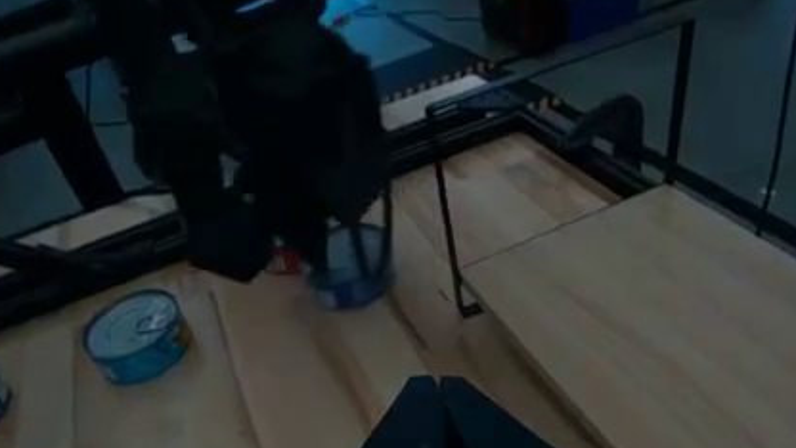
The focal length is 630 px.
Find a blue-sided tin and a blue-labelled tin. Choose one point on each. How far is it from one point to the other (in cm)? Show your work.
Blue-sided tin: at (347, 286), depth ≈ 52.8 cm
Blue-labelled tin: at (134, 337), depth ≈ 52.2 cm
Difference across the image ≈ 18.3 cm
Depth difference = 52.8 - 52.2 = 0.6 cm
Total distance = sqrt(difference across the image^2 + depth difference^2) = sqrt(18.3^2 + 0.6^2) = 18.3 cm
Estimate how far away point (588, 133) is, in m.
0.63
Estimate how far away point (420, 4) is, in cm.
376.5
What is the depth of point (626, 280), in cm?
44.0
